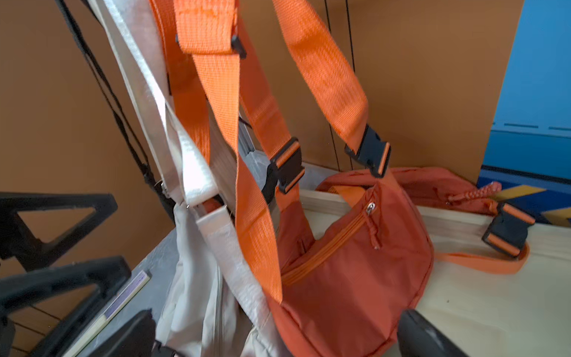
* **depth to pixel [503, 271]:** 35.3 centimetres
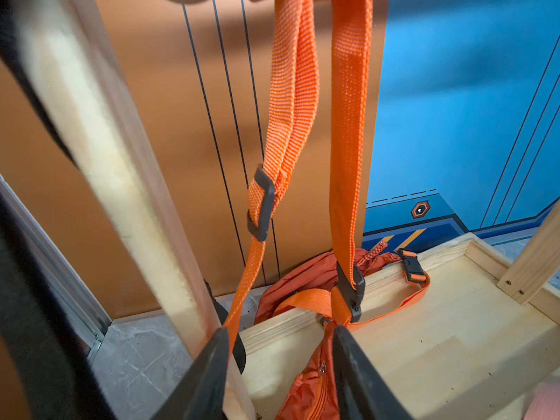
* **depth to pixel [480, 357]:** 37.8 centimetres
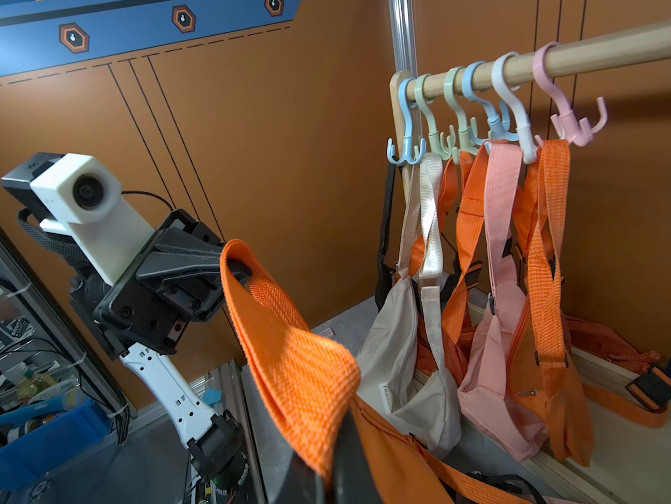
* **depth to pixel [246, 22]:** 60.3 centimetres
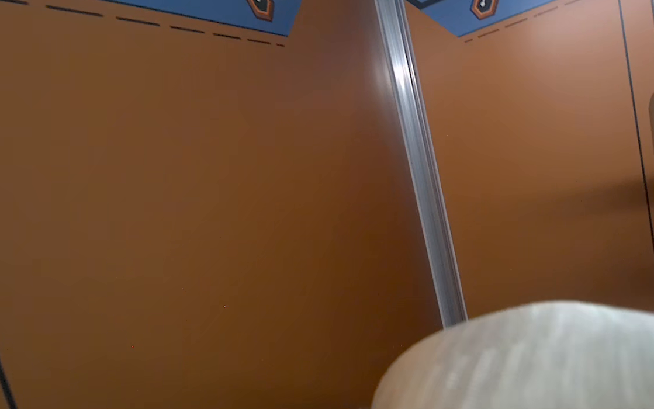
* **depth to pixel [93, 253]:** 27.8 centimetres
